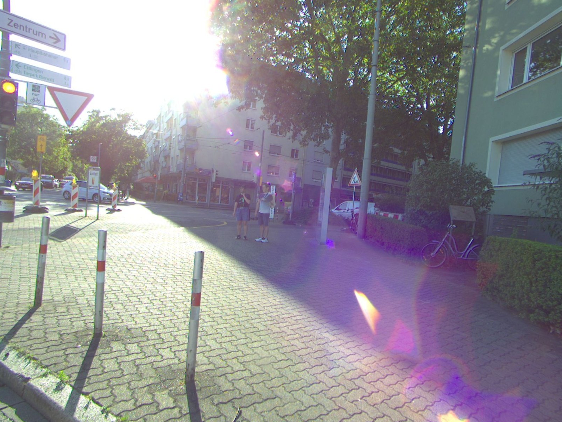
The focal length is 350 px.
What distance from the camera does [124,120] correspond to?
41.6 metres

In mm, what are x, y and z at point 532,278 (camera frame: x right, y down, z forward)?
(3373, 870, 4523)

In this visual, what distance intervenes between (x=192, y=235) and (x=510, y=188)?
9.80m

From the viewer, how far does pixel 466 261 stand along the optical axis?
8.39 meters

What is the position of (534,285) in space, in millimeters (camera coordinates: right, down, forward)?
(3385, 958, 4499)

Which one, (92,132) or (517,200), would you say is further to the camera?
(92,132)

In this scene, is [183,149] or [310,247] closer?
[310,247]

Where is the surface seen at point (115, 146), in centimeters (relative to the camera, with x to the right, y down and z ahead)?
(-1943, -732, 4180)

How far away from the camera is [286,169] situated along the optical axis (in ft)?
162

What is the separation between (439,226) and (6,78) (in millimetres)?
9869

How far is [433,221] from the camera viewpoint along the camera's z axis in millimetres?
9562

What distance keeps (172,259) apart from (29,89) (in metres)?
4.20

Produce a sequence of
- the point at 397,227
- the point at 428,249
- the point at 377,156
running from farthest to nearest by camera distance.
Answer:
the point at 377,156
the point at 397,227
the point at 428,249

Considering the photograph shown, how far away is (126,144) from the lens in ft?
135

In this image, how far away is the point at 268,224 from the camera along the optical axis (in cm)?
1057

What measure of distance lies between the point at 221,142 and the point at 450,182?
127 ft

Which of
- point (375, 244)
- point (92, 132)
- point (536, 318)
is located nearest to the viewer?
point (536, 318)

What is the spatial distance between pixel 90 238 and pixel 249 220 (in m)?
4.30

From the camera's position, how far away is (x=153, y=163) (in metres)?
70.6

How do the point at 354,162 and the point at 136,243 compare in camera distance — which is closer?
the point at 136,243

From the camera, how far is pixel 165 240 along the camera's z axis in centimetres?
968

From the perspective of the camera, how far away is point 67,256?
22.1 ft

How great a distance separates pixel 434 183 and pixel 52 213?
14.7m
